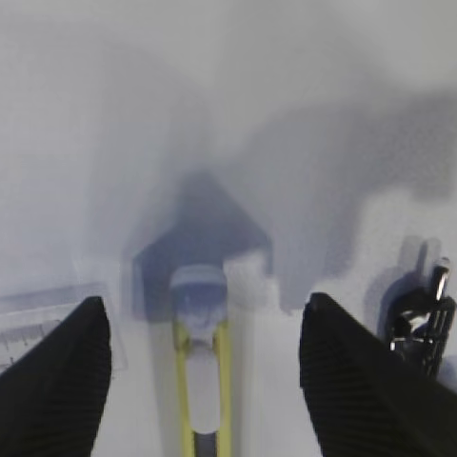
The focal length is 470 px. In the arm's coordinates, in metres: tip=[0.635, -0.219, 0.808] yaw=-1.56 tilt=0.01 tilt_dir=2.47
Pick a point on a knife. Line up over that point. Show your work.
Knife: pixel (203, 382)
Where the gripper would land: (201, 308)
Error right in the image ≈ 0.000 m
Error up in the image ≈ -0.021 m
Image right, in the arm's axes = (cos(yaw), sin(yaw)) = (cos(-1.56), sin(-1.56)) = (0.011, -1.000)
Image up, in the arm's axes = (-sin(yaw), cos(yaw)) = (1.000, 0.011)
Move = error right × image right + error up × image up = 0.000 × (0.011, -1.000) + (-0.021) × (1.000, 0.011) = (-0.021, 0.000) m
New position = tip + move = (0.635, -0.219) + (-0.021, 0.000) = (0.614, -0.219) m
Length of the move = √((-0.021)² + 0.000²) = 0.021 m
Lined up to begin with (within 0.02 m)? 0.021 ≥ 0.02, so no
